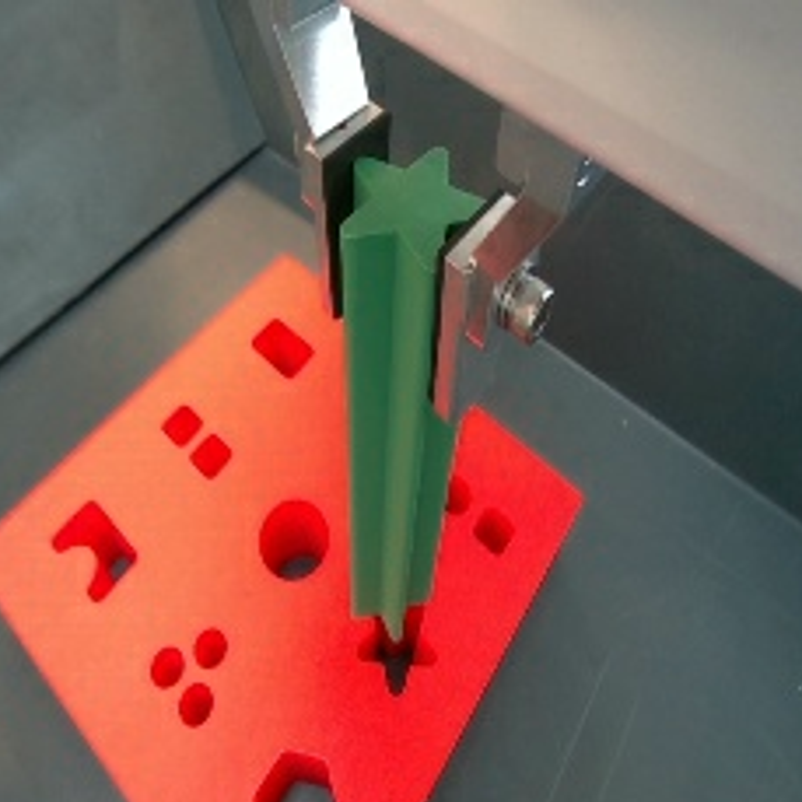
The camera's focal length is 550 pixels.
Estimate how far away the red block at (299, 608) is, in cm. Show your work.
True size ~ 22.9 cm
Opposite edges: (108, 416), (447, 756)
Apparent size = sqrt((447 - 108)**2 + (756 - 416)**2) = 480 px
Distance = focal length * true size / apparent size = 550 * 22.9 / 480 = 26.2 cm
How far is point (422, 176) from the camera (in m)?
0.135
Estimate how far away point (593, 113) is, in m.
0.072
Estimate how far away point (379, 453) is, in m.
0.167
